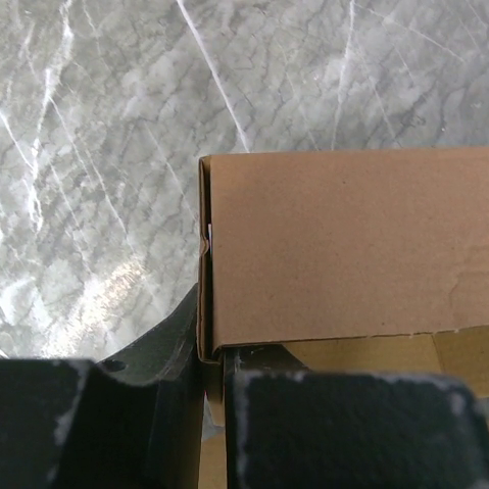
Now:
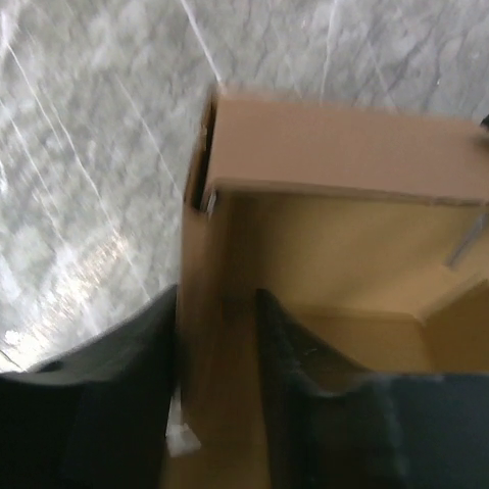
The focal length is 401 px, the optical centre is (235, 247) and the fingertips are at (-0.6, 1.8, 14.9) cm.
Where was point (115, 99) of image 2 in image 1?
[144, 144]
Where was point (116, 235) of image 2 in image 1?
[141, 269]
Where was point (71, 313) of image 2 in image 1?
[96, 342]
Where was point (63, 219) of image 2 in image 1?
[93, 254]
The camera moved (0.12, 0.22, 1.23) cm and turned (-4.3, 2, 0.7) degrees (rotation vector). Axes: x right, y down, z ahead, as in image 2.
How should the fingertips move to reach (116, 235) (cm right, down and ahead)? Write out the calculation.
In image 1: (141, 269)
Lens distortion: small
Without the rotation = (141, 269) rotated by (4.3, -2, -0.7) degrees = (126, 240)
Parallax in x = 126 − 116 = 10 px
Pixels from centre = 126 − 235 = -109 px
Depth = (focal length × move right − pixels from centre × move ahead) / parallax = (401 × 0.12 − (-109) × 1.23) / 10 = (48.12 − (-134.07)) / 10 = 182.19 / 10 = 18.2 cm
Right of the camera = (x − centre x) × depth / focal length = (116 − 235) × 18.2 / 401 = -5.4 cm
Down from the camera = (y − centre y) × depth / focal length = (235 − 247) × 18.2 / 401 = -0.5 cm
From the fingertips = (right, down, depth) − fingertips = (-5.4, -0.5, 18.2) − (-0.6, 1.8, 14.9) = (-4.8, -2.3, 3.3) cm
Between the fingers? no
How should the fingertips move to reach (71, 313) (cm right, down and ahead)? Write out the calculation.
In image 1: (96, 342)
Lens distortion: small
Without the rotation = (96, 342) rotated by (4.3, -2, -0.7) degrees = (83, 313)
Parallax in x = 83 − 71 = 12 px
Pixels from centre = 83 − 235 = -152 px
Depth = (focal length × move right − pixels from centre × move ahead) / parallax = (401 × 0.12 − (-152) × 1.23) / 12 = (48.12 − (-186.96)) / 12 = 235.08 / 12 = 19.6 cm
Right of the camera = (x − centre x) × depth / focal length = (71 − 235) × 19.6 / 401 = -8.0 cm
Down from the camera = (y − centre y) × depth / focal length = (313 − 247) × 19.6 / 401 = 3.2 cm
From the fingertips = (right, down, depth) − fingertips = (-8.0, 3.2, 19.6) − (-0.6, 1.8, 14.9) = (-7.4, 1.4, 4.7) cm
Between the fingers? no
